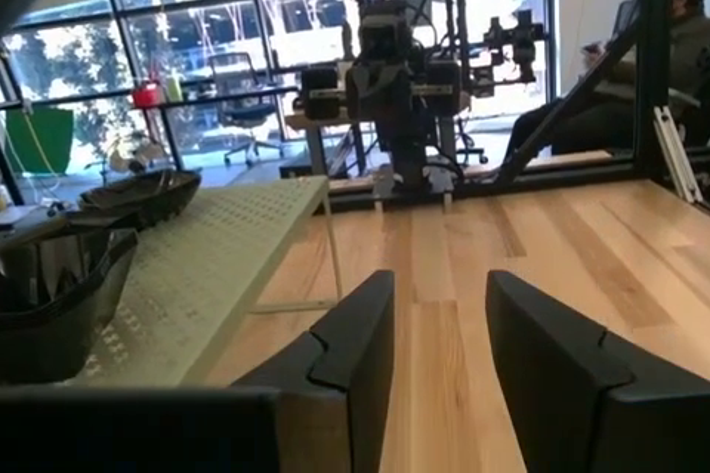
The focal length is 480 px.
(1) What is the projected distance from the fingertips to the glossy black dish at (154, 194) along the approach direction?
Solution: 24.6 centimetres
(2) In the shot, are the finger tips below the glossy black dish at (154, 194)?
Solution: Yes
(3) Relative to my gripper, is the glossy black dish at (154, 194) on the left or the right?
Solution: Left
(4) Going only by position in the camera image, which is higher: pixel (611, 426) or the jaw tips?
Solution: The jaw tips
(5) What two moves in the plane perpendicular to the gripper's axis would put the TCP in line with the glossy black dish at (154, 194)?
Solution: 19.6 centimetres left, 5.5 centimetres down
